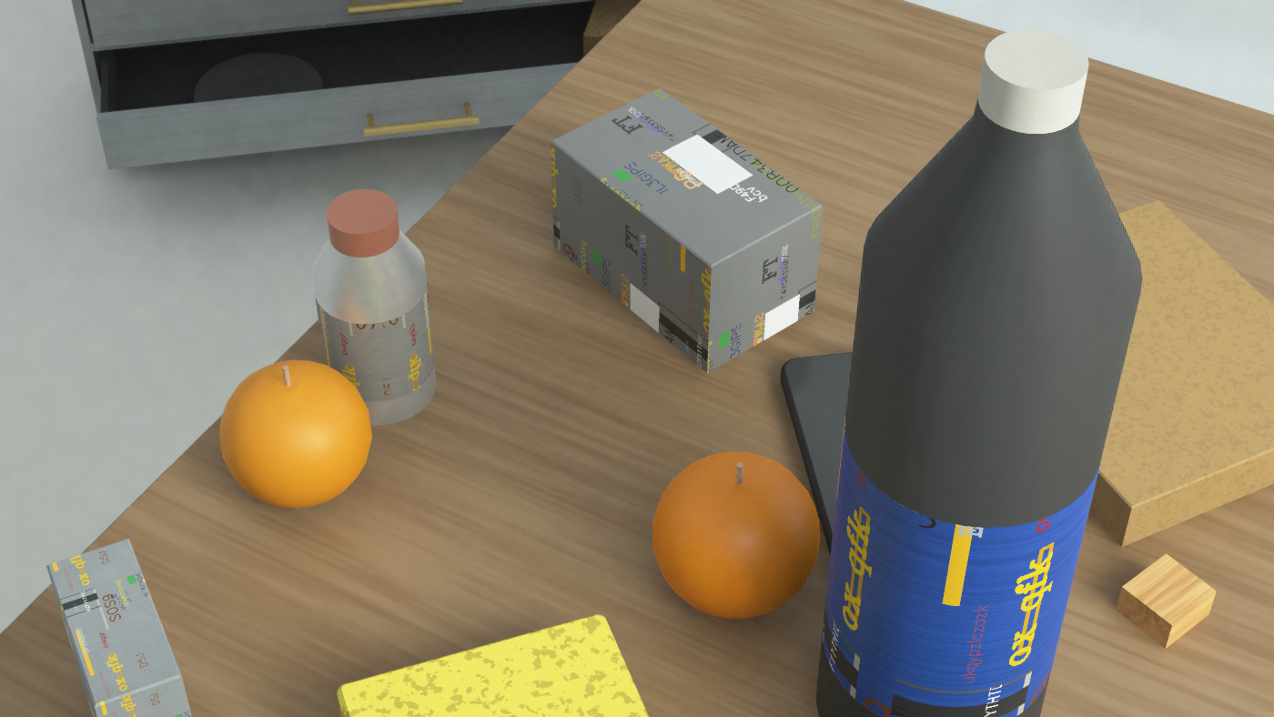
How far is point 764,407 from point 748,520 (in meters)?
0.136

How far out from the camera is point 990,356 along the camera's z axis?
0.609 meters

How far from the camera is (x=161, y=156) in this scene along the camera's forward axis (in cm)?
235.0

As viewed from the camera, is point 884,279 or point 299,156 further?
point 299,156

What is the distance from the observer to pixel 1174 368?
0.902m

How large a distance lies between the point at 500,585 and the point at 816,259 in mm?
223

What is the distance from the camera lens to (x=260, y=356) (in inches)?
89.27

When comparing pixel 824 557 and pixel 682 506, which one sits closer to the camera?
pixel 682 506

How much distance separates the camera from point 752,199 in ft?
3.026

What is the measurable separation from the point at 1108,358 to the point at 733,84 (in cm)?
50.5

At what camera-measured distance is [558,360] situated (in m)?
0.942

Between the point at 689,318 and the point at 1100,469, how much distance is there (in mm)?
198

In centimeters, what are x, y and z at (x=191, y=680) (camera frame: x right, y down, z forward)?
(-17.9, 12.9, 80.8)

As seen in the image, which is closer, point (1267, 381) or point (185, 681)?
point (185, 681)

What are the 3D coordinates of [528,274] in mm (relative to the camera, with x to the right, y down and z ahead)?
(-53, -41, 985)

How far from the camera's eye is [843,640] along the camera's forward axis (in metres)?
0.743

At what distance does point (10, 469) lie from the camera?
214.2cm
